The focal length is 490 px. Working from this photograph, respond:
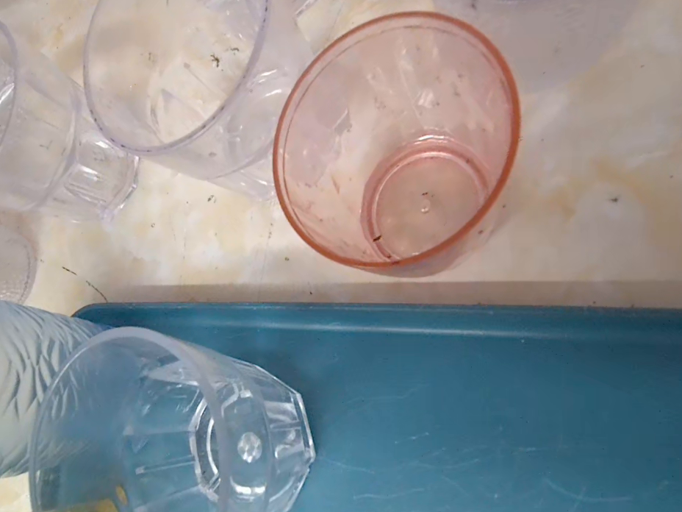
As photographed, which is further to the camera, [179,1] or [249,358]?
[249,358]

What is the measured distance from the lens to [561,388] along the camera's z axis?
197 mm

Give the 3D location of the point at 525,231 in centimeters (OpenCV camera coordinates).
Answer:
(7.2, -0.8, 21.6)

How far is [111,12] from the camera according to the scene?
0.197 metres

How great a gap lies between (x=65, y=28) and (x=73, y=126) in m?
0.144

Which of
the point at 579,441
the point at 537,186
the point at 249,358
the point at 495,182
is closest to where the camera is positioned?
the point at 495,182

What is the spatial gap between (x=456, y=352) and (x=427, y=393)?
0.064 feet

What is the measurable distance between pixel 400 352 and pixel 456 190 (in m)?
0.068

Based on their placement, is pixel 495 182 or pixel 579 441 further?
pixel 579 441

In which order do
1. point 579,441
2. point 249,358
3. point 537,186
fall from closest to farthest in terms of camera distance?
1. point 579,441
2. point 537,186
3. point 249,358

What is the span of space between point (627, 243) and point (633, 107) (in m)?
0.049

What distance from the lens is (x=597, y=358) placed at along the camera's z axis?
7.70 inches

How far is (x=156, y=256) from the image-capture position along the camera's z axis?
27.4 centimetres

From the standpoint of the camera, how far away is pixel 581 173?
0.702 ft

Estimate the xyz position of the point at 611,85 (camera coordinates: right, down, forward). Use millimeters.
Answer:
(101, -59, 217)

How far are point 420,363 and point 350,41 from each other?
11.9 cm

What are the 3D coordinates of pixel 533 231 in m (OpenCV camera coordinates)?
(0.074, -0.008, 0.215)

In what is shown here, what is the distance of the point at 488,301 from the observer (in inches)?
8.41

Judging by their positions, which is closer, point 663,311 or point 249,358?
point 663,311

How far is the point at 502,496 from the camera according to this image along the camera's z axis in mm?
195

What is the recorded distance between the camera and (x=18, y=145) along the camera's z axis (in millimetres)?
210

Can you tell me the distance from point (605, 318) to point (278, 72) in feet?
0.469

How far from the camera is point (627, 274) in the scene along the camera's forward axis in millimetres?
202
